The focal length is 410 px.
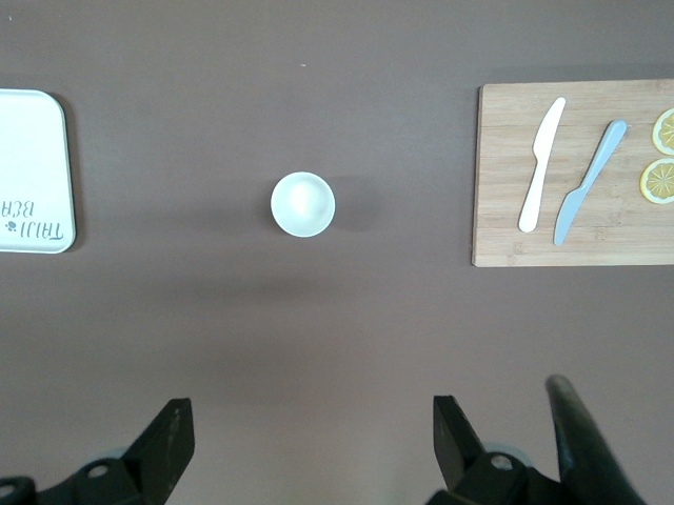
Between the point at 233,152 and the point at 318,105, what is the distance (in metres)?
0.131

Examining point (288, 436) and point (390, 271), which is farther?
point (288, 436)

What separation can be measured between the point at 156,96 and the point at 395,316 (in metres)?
0.445

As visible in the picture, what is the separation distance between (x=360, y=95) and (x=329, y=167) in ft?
0.336

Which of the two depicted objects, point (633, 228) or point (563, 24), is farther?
point (633, 228)

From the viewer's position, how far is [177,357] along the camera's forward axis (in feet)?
2.017

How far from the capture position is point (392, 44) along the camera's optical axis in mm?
518

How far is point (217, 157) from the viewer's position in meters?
0.553

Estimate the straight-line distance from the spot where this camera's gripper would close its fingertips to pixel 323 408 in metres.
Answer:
0.494

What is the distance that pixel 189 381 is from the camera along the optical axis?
0.622m

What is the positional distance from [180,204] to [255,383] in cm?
28.7

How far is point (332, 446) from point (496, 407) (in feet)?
0.855

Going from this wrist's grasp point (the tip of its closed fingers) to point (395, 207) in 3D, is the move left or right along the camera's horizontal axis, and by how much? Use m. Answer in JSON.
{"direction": "right", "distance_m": 0.087}

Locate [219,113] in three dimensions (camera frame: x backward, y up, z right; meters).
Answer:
(-0.541, 0.188, -0.160)

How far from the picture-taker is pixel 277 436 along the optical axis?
2.091ft

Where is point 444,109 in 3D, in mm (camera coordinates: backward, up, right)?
(-532, 189, 138)

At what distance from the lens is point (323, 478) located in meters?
0.651

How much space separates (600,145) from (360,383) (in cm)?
46.4

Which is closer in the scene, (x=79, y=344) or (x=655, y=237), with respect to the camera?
(x=655, y=237)

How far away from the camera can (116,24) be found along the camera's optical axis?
52.2cm

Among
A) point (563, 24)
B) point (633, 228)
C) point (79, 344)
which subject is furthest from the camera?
point (79, 344)

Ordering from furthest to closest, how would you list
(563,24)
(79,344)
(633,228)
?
(79,344), (633,228), (563,24)

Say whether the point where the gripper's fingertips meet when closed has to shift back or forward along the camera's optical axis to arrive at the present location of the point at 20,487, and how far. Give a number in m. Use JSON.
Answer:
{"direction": "back", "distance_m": 0.067}

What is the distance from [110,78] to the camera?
53.5 cm

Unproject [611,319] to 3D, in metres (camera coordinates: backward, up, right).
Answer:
(-0.582, -0.094, 0.392)

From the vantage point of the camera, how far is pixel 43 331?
61.3 centimetres

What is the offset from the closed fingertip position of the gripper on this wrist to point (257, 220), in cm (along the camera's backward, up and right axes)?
(-40.6, 10.7, -10.4)
